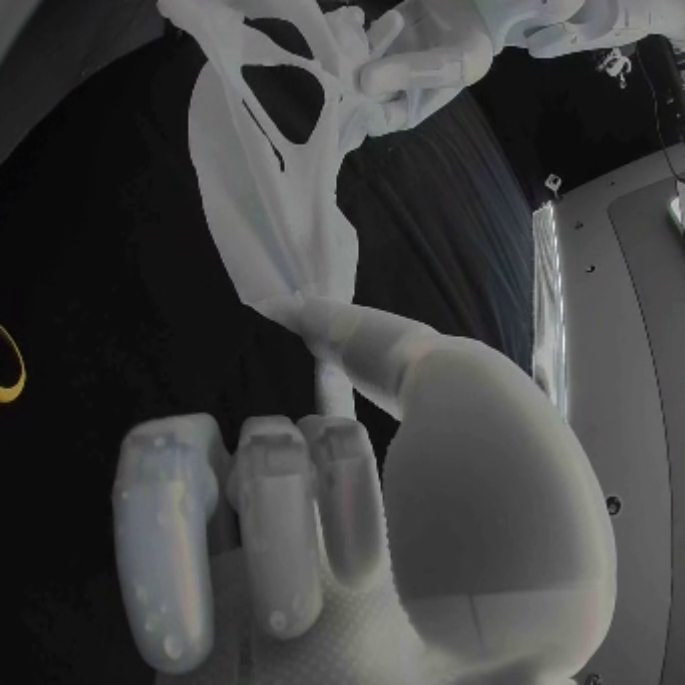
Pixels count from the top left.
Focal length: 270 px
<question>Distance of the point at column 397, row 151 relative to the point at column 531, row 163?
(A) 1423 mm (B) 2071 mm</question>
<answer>(B) 2071 mm</answer>
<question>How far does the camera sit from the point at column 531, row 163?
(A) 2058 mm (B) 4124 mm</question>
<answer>(A) 2058 mm</answer>
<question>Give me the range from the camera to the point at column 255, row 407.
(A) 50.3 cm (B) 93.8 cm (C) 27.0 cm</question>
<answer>(A) 50.3 cm</answer>
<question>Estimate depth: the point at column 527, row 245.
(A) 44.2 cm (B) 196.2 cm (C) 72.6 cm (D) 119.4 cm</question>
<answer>(B) 196.2 cm</answer>
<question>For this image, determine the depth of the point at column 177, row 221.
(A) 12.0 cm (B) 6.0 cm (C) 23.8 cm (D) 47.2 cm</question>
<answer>(D) 47.2 cm</answer>
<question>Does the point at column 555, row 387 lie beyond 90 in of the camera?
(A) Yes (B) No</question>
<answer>(B) No</answer>
